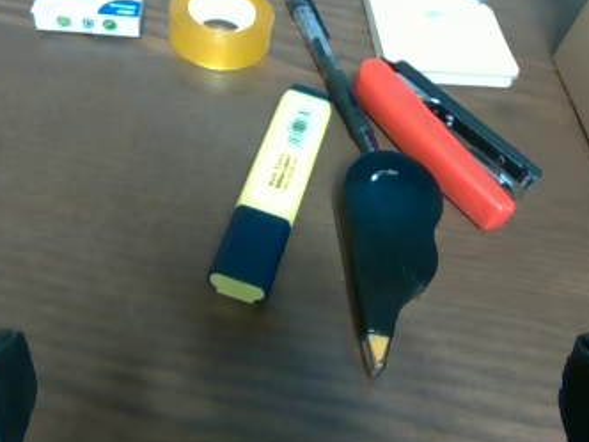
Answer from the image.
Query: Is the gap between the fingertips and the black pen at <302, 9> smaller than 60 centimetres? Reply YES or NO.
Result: YES
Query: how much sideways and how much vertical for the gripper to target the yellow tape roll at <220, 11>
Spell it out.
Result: left: four centimetres, then up: one centimetre
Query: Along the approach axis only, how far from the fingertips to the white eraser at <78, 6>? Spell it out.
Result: twenty-three centimetres
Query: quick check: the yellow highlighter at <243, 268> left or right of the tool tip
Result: left
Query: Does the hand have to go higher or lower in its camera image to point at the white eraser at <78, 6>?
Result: up
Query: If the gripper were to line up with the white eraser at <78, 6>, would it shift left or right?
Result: left
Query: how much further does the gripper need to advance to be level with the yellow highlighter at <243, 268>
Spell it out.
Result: eleven centimetres
